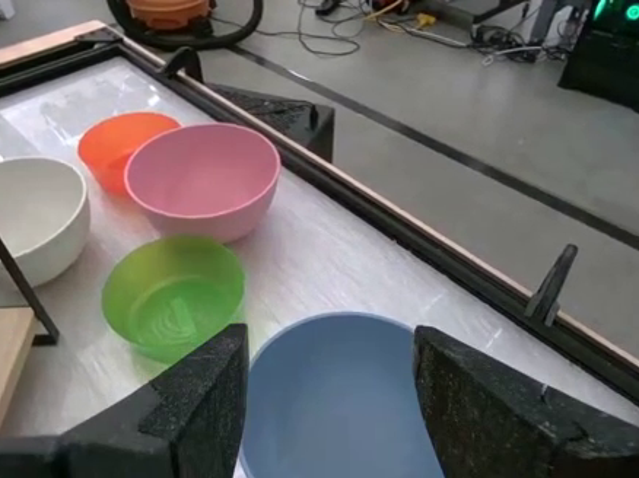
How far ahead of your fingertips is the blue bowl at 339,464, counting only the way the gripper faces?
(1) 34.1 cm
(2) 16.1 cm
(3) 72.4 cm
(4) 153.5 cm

2

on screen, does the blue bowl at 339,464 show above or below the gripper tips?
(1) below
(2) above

1

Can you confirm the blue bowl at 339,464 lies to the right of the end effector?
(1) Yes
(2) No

1

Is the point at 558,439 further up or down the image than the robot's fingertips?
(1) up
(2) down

2

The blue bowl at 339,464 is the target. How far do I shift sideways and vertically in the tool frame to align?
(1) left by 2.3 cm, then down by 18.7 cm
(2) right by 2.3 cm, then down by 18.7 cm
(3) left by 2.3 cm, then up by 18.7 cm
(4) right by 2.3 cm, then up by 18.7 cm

2

